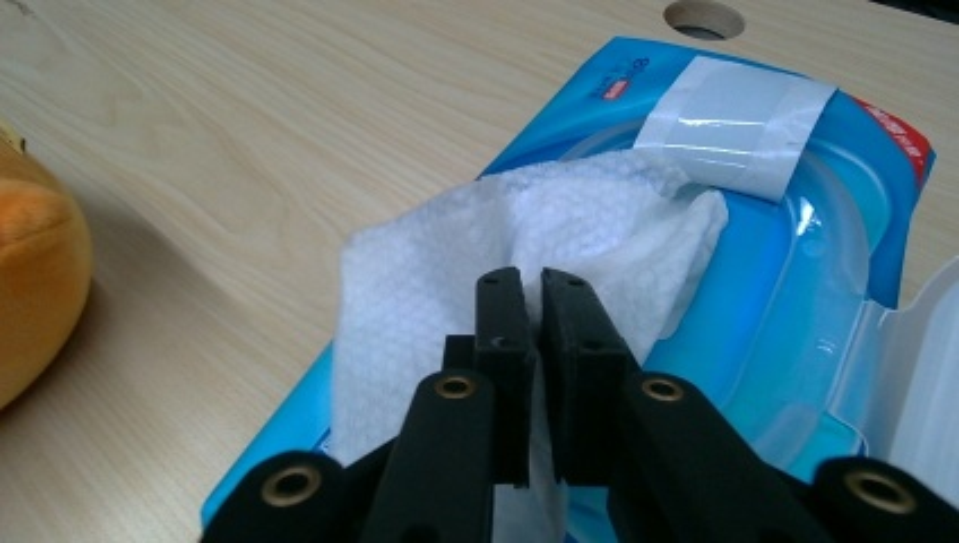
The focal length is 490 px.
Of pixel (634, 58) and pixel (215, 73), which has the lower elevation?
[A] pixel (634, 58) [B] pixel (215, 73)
B

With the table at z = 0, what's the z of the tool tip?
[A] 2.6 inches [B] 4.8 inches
A

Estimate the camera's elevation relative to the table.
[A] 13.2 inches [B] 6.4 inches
B

